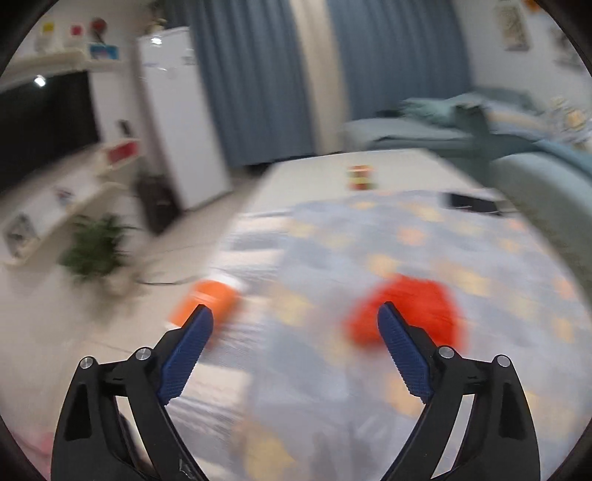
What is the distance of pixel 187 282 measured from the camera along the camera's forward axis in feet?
3.449

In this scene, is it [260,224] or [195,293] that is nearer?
[195,293]

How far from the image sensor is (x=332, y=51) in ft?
4.737

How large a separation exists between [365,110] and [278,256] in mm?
1941

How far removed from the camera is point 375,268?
1.075 feet

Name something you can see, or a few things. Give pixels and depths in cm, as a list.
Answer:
- tablecloth (333, 237): 41.2 cm

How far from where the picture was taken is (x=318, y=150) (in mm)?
1981

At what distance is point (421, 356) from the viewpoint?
0.217ft

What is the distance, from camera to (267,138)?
1935 mm

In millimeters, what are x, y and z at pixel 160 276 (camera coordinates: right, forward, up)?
(-793, 1145, -178)

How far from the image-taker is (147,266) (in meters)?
1.273

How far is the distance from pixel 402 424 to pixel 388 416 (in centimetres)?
1.7

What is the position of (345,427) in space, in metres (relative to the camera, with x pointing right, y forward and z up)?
(0.045, 0.159, -0.170)

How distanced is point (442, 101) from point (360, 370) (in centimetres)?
165.2

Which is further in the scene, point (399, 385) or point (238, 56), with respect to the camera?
point (238, 56)

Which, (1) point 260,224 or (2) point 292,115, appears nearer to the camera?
(1) point 260,224

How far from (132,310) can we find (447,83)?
309.2cm

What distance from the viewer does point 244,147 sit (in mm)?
1990
